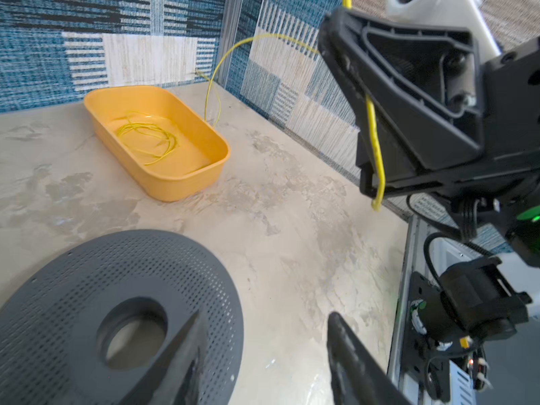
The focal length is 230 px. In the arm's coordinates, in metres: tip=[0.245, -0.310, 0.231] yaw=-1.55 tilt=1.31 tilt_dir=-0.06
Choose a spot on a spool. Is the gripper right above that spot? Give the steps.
Spool: at (60, 316)
Where the gripper would land: (210, 395)
Gap right in the image ≈ -0.133 m
Gap up in the image ≈ 0.043 m
Image right, in the arm's axes = (cos(yaw), sin(yaw)) = (cos(-1.55), sin(-1.55)) = (0.021, -1.000)
Image up, in the arm's axes = (-sin(yaw), cos(yaw)) = (1.000, 0.021)
Move = gap right × image right + gap up × image up = -0.133 × (0.021, -1.000) + 0.043 × (1.000, 0.021) = (0.040, 0.134) m
Target = tip + move = (0.245, -0.310) + (0.040, 0.134) = (0.285, -0.176) m
Length of the move = √(0.040² + 0.134²) = 0.140 m
Lined up (within 0.02 m)? 0.140 ≥ 0.02, so no
